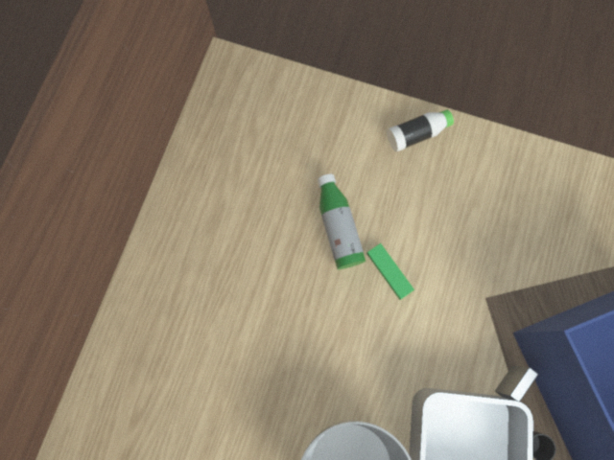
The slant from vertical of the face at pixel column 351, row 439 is 90°.
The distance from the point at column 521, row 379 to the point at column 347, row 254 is 32 centimeters.
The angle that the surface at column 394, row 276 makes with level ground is 0°.
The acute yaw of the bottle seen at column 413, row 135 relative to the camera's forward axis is 67°.
